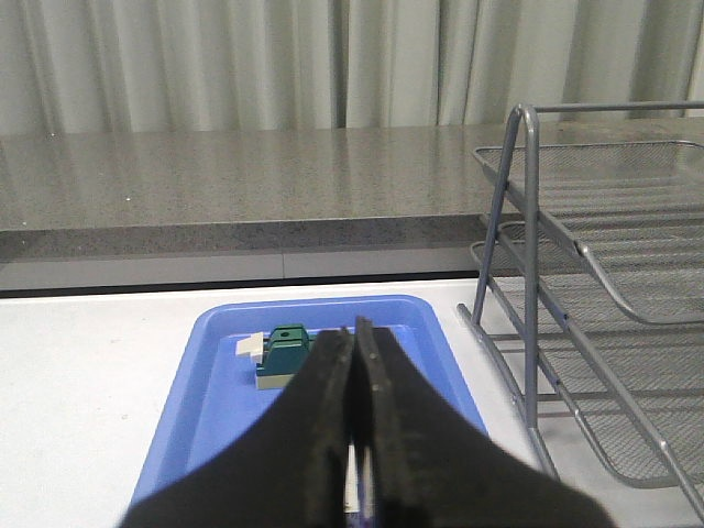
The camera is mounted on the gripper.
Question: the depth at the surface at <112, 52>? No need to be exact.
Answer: around 1193 millimetres

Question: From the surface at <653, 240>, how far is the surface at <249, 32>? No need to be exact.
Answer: around 958 millimetres

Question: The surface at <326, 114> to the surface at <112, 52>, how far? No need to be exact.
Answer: around 484 millimetres

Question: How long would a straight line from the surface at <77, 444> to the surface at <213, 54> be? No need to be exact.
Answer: around 940 millimetres

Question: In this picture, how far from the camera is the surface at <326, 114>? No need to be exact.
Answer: around 1245 millimetres

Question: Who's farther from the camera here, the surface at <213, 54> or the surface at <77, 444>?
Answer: the surface at <213, 54>

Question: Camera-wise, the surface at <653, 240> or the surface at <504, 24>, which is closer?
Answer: the surface at <653, 240>

